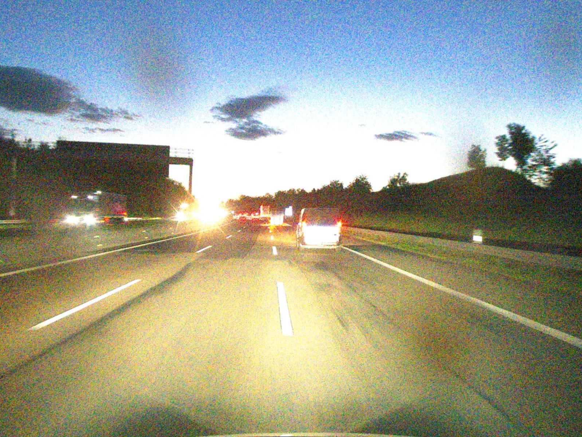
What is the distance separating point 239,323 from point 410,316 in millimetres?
2846

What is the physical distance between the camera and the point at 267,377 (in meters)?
5.85

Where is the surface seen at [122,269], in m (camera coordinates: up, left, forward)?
(-1.42, 4.96, 17.24)

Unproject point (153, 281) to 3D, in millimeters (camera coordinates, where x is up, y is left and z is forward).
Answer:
(-1447, 3322, 14116)

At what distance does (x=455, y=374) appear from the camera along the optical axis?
235 inches

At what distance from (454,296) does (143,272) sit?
859 cm

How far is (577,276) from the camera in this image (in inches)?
595

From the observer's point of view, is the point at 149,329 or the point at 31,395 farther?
the point at 149,329

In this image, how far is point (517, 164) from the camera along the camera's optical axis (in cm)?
7022

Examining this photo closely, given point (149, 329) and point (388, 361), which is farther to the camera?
point (149, 329)

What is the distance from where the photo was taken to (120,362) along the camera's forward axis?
6.26 m

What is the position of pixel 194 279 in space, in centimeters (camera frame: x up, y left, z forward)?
(-145, 242, 1472)

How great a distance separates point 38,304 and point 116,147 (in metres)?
60.5

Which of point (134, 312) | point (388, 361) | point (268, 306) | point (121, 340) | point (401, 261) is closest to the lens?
point (388, 361)

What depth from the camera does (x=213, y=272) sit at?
54.9 feet

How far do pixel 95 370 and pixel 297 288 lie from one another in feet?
24.6

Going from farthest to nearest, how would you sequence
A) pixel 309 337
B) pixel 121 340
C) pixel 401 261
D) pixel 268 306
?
pixel 401 261
pixel 268 306
pixel 309 337
pixel 121 340

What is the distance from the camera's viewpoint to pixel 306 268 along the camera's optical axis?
1825cm

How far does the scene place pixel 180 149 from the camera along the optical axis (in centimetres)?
6799

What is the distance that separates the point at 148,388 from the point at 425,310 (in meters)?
6.01

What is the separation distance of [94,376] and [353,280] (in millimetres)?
10026

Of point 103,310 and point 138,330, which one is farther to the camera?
point 103,310

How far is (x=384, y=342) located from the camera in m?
7.60
